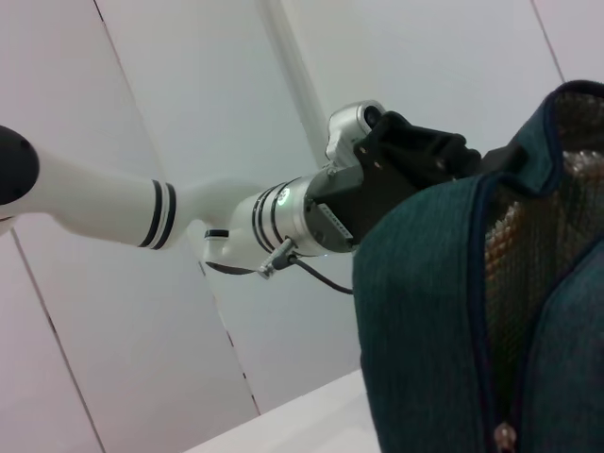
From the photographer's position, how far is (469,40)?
760mm

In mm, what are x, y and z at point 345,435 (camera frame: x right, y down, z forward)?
(32, 180, 501)

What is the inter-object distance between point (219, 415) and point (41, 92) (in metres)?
0.926

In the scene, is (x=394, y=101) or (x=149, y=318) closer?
(x=394, y=101)

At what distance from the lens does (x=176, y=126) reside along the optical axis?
1443 millimetres

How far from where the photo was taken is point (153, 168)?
4.765 feet

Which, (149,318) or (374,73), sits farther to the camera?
(149,318)

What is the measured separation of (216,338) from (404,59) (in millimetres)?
901

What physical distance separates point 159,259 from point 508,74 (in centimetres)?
103.1

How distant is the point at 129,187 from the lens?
0.440 metres

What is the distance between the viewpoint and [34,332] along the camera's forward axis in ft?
4.610

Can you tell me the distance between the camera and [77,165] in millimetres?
424

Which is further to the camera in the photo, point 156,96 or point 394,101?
point 156,96

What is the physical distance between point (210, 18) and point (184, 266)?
630 millimetres

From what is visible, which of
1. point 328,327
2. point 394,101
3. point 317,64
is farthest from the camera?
point 328,327

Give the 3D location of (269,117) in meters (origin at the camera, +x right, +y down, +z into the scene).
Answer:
(-0.098, -0.281, 1.439)

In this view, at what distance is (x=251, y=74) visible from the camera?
4.695 ft

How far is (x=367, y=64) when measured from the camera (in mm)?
1035

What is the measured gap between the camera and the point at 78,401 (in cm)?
142.2

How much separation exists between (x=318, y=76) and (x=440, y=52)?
476mm

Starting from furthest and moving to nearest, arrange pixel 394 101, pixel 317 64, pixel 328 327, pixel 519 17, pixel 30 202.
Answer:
pixel 328 327 > pixel 317 64 > pixel 394 101 > pixel 519 17 > pixel 30 202

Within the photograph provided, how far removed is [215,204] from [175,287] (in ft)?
3.558

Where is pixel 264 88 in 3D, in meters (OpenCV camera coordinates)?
(-0.110, -0.353, 1.434)
